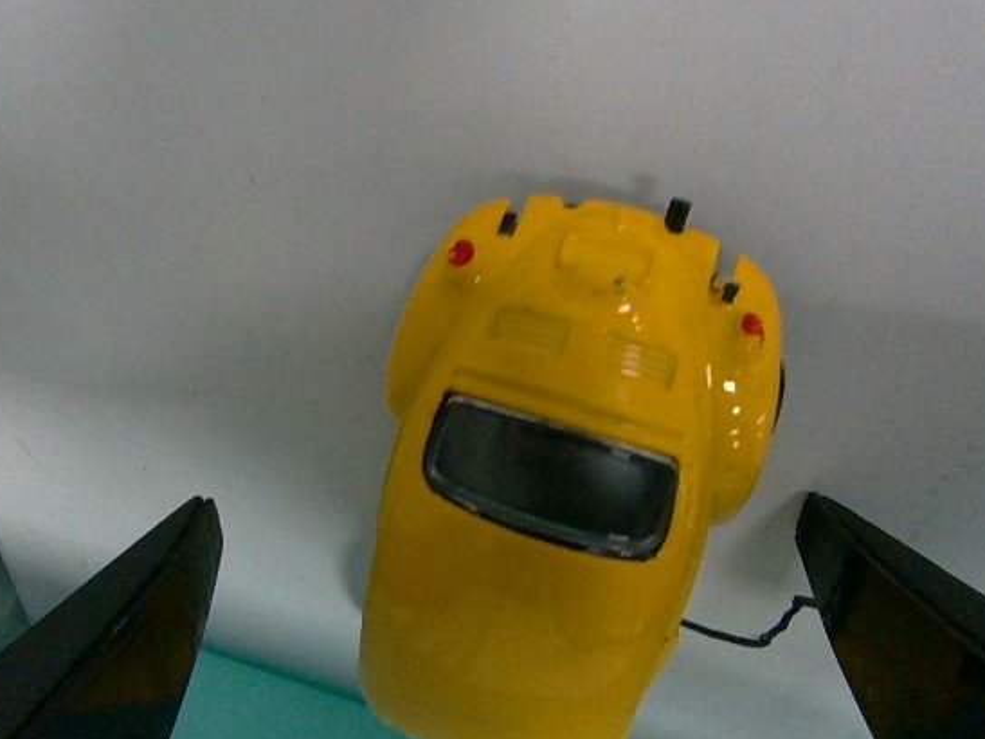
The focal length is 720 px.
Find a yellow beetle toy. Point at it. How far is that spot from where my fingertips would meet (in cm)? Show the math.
Where the fingertips would meet: pixel (496, 502), depth ≈ 10.2 cm
Yellow beetle toy: pixel (571, 503), depth ≈ 7.5 cm
Ahead = object depth − fingertip depth = 7.5 − 10.2 = -2.7 cm
Right of the fingertips ≈ 0.6 cm
Down from the fingertips ≈ -0.5 cm
Total distance = √(ahead² + right² + down²) = √((-2.7)² + 0.6² + (-0.5)²) = 2.8 cm
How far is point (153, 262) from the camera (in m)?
0.120
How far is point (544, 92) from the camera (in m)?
0.087
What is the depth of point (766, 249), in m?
0.089
